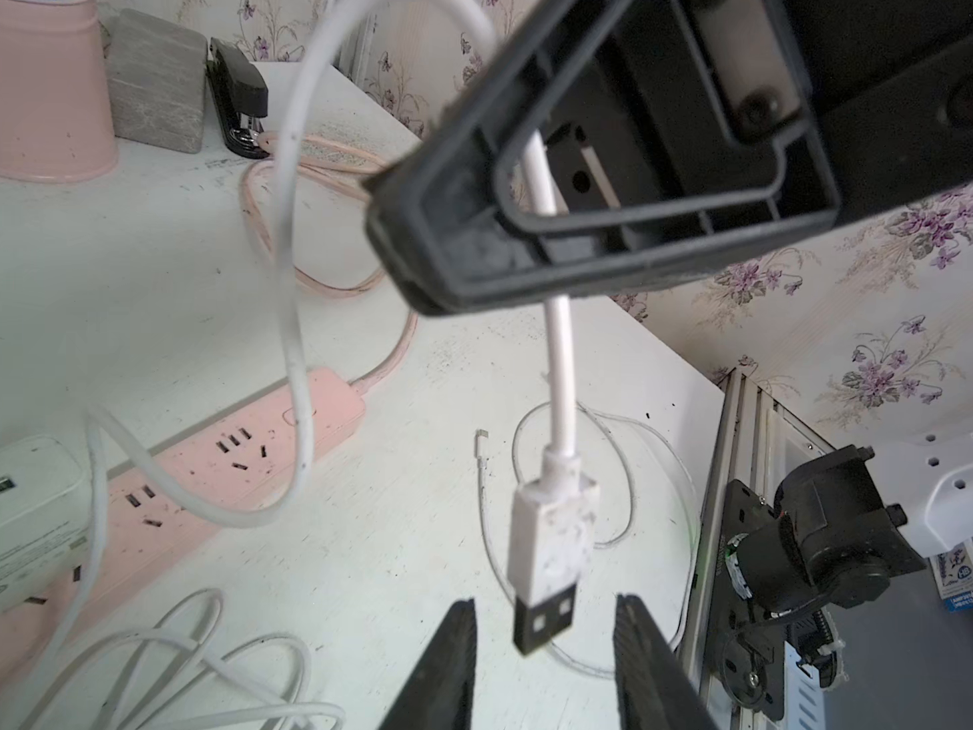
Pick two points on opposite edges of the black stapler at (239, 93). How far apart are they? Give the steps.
Physical size: about 12.4 cm
Edge pixels: (226, 42), (257, 158)
Size in the image = sqrt((257 - 226)^2 + (158 - 42)^2) = 120 px
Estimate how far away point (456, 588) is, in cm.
29.0
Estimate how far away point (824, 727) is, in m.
0.357
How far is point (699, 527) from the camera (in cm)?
43.2
